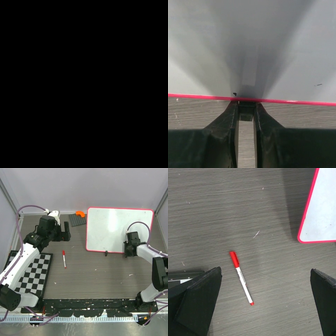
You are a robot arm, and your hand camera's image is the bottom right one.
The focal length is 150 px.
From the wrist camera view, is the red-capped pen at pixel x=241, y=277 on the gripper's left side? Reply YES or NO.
YES
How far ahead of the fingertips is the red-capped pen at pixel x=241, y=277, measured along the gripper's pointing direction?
10.8 cm
